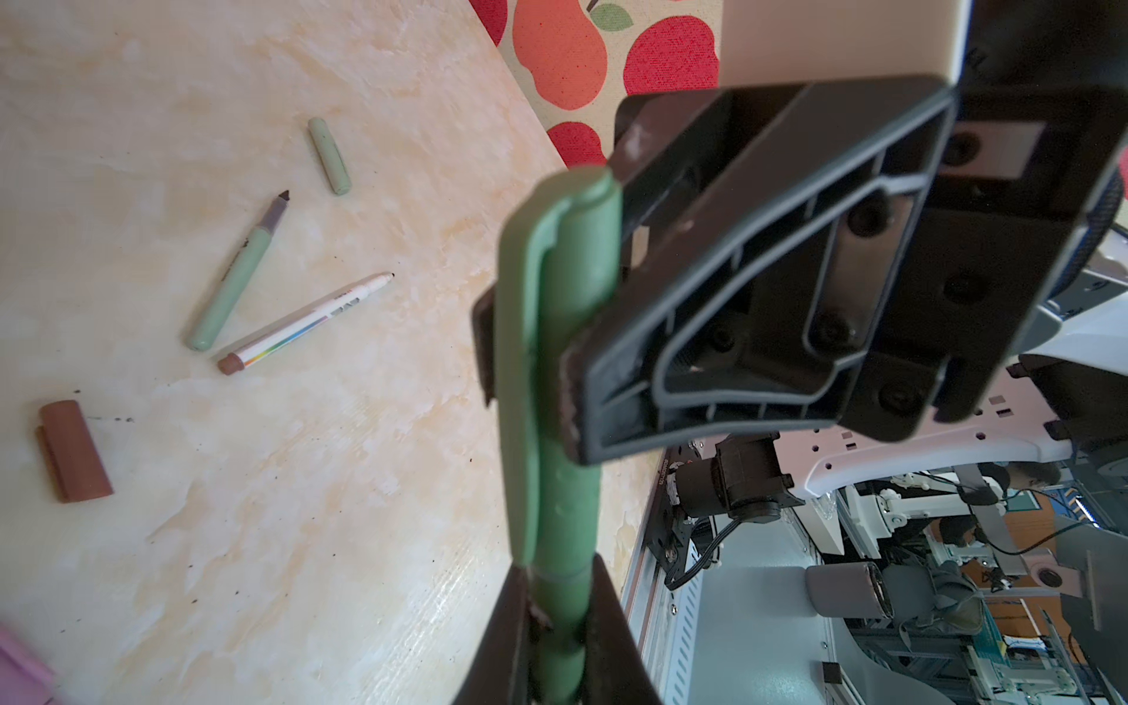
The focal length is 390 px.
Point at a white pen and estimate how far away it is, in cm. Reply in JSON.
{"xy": [291, 331], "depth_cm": 24.3}
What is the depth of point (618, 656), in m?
0.063
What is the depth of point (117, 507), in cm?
17.4
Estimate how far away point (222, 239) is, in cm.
24.2
